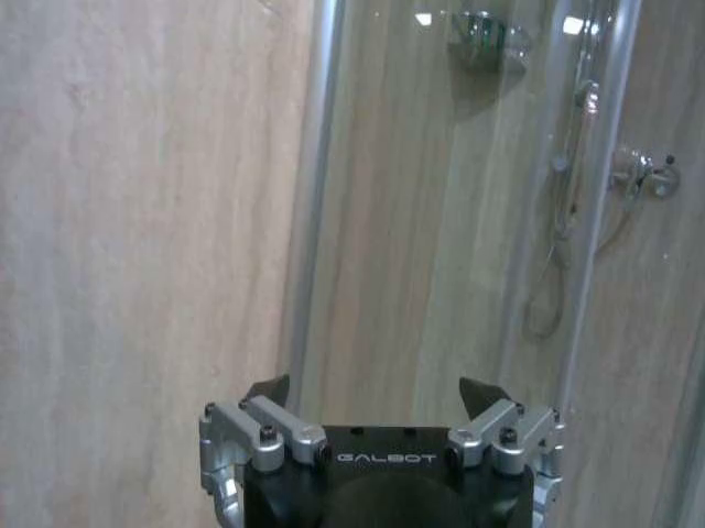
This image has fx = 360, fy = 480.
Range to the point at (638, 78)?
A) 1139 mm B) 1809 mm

A

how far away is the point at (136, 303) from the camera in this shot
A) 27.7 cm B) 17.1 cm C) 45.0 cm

C

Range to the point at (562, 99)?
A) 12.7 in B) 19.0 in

B

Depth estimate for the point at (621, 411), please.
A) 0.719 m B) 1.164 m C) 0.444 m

B

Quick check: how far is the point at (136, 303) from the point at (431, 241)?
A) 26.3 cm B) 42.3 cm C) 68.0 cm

B

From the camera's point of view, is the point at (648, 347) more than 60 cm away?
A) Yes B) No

A

